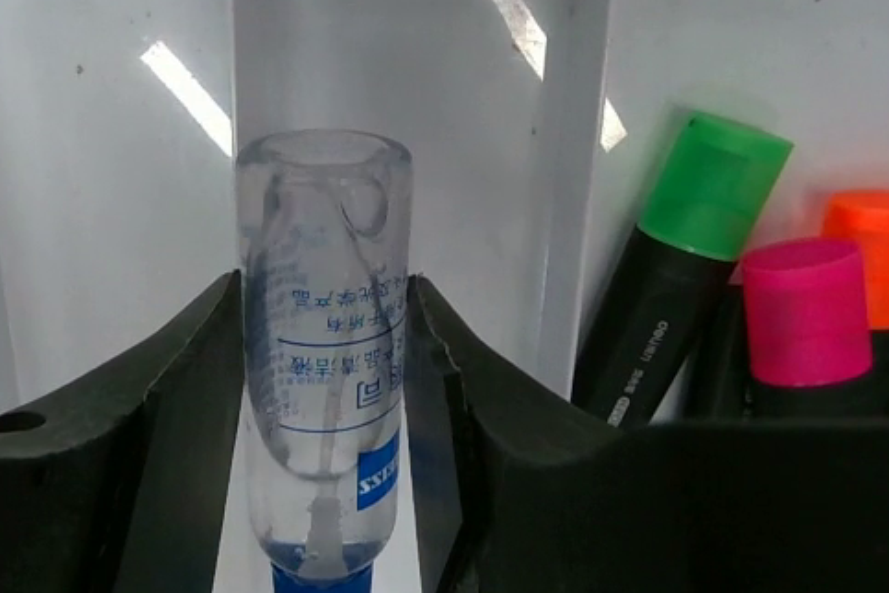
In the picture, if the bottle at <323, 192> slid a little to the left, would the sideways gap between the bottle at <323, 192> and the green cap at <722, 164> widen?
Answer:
yes
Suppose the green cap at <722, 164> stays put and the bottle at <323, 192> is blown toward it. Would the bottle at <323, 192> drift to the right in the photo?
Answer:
yes
